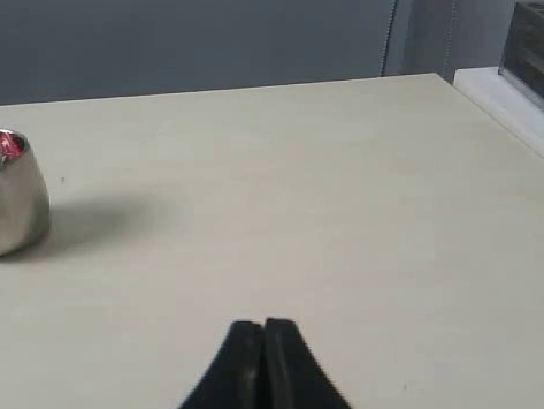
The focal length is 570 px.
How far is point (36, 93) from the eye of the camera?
84.9cm

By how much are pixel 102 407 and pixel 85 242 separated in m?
0.153

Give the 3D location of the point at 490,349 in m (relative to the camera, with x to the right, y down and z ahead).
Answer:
(0.135, 0.090, 0.353)

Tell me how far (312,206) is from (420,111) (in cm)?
22.6

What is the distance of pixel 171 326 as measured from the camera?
0.365 metres

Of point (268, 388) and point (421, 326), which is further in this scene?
point (421, 326)

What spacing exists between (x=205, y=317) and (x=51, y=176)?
9.08 inches

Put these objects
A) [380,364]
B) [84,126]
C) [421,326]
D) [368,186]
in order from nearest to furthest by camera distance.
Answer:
[380,364] < [421,326] < [368,186] < [84,126]

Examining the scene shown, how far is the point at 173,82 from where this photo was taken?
0.894 metres

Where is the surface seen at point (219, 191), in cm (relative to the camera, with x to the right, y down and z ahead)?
(-4.6, -1.1, 49.4)

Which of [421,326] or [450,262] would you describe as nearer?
[421,326]

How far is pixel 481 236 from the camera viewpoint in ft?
1.461

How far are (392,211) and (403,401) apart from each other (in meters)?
0.186

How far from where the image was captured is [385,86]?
0.687 metres

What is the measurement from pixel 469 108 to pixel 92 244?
0.433 meters

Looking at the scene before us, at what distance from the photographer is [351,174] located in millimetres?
520

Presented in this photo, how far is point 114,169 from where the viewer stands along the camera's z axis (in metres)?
0.521

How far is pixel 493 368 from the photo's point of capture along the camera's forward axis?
0.341m

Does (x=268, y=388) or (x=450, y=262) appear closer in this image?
(x=268, y=388)

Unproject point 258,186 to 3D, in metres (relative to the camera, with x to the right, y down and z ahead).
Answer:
(-0.012, -0.016, 0.502)

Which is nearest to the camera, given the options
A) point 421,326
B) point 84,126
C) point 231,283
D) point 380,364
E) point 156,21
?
point 380,364

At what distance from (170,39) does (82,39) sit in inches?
4.98

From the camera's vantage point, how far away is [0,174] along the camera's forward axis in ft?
1.239
